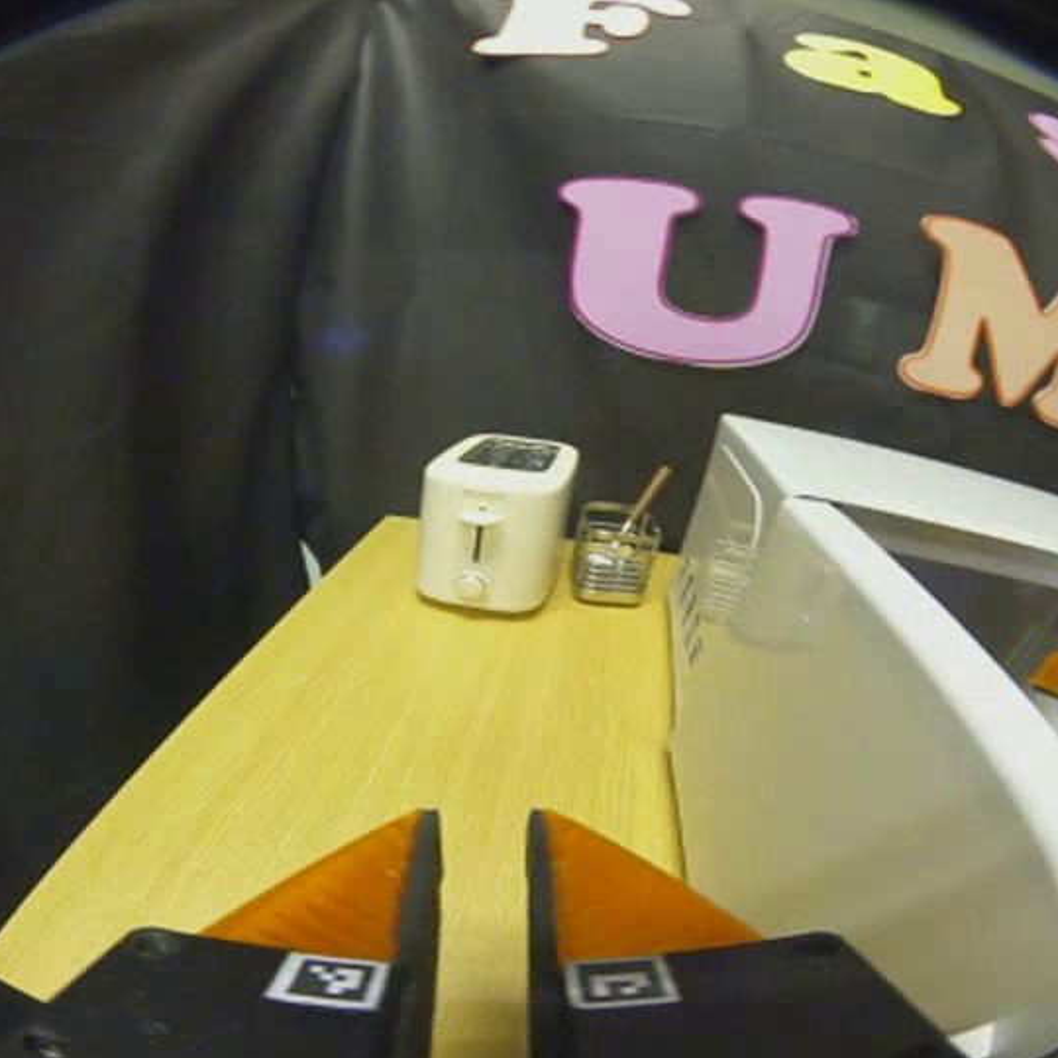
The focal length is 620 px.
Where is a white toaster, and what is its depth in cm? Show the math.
Position in the image: (499, 483)
Opposite edges: (418, 509), (564, 533)
Apparent size = sqrt((564 - 418)^2 + (533 - 509)^2) = 148 px
Real size ≈ 12.5 cm
Distance = focal length * real size / apparent size = 620 * 12.5 / 148 = 52.4 cm
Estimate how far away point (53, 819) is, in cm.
46.1
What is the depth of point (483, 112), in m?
0.513
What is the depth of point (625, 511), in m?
0.643
